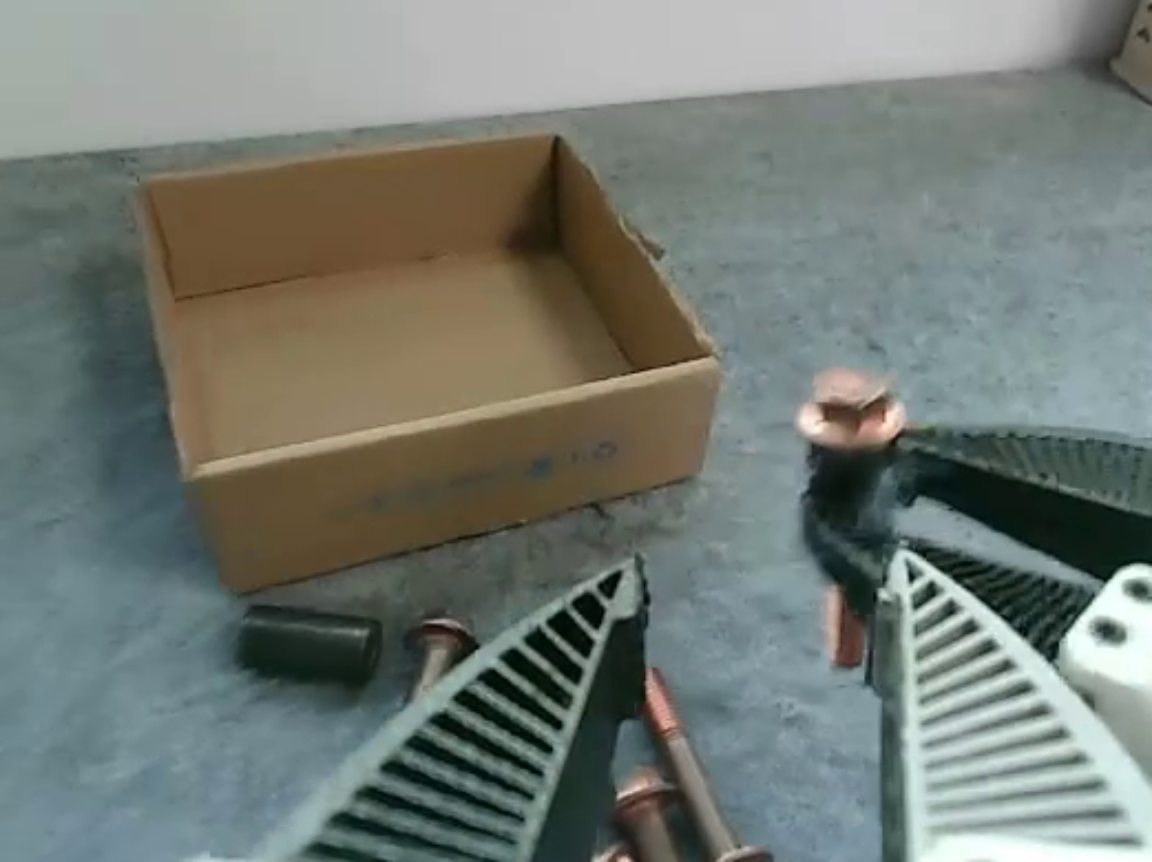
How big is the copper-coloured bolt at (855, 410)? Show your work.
Physical size ≈ 1.9 cm
Endpoints: (801, 410), (903, 410)
Apparent size = 903 - 801 = 102 px
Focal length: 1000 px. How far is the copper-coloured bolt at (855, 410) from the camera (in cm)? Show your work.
Distance from the camera = focal length × physical size / apparent size = 1000 × 1.9 / 102 = 18.6 cm
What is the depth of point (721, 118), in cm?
51.8
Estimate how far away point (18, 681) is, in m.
0.262
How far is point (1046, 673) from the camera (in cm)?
10.1
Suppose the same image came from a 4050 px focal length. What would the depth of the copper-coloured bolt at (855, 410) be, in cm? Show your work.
Distance from the camera = focal length × physical size / apparent size = 4050 × 1.9 / 102 = 75.4 cm
